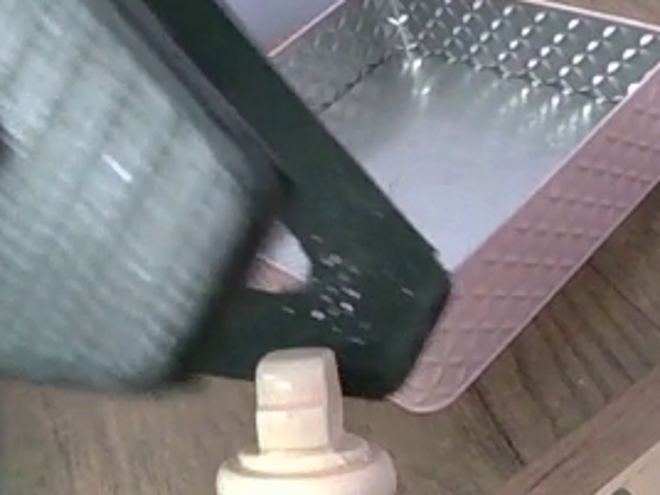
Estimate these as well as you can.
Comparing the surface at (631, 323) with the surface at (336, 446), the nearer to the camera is the surface at (336, 446).
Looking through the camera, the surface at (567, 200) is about 34 cm away.
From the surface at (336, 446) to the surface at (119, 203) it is 4 cm.
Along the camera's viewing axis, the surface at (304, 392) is 9 cm out.
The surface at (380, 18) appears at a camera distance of 48 cm.
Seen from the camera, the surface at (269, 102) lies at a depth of 11 cm.
